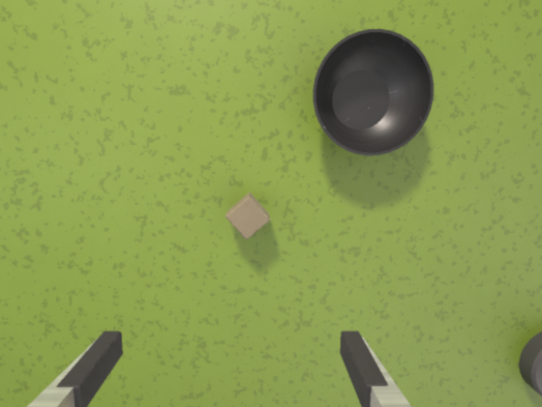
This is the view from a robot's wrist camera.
shift to point the gripper at the bowl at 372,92 (m; use signs: + is right and down): (0.134, -0.135)
the point at 184,139 horizontal side vs hand: left
wrist-cam gripper alignment to the point at 223,181 (m; positive means right and down): (-0.030, -0.037)
Up or down in image to aim the jaws at the point at 184,139: up
the cube along-axis offset from the fingertips (m): 0.201
gripper line to the cube, vertical (wrist cam) (m; use signs: + is down): -0.005
